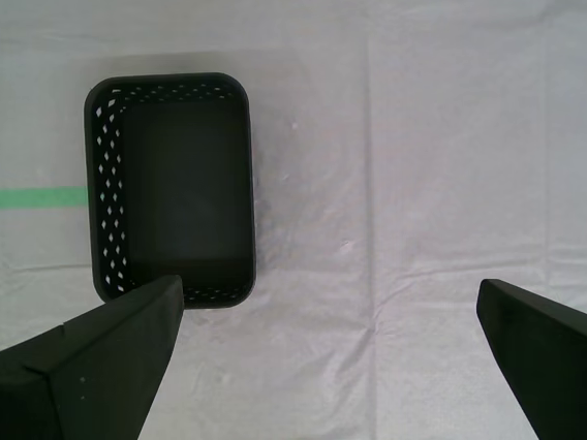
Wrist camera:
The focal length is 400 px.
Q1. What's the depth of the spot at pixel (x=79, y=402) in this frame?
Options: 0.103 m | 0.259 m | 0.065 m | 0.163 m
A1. 0.065 m

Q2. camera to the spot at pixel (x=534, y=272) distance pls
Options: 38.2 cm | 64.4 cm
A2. 38.2 cm

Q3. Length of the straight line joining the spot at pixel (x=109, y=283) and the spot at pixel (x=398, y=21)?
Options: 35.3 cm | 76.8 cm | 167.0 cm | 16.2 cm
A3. 35.3 cm

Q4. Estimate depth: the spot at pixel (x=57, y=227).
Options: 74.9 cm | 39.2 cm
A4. 39.2 cm

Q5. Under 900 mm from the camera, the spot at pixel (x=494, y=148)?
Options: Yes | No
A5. Yes

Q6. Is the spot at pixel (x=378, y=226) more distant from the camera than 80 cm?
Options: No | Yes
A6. No

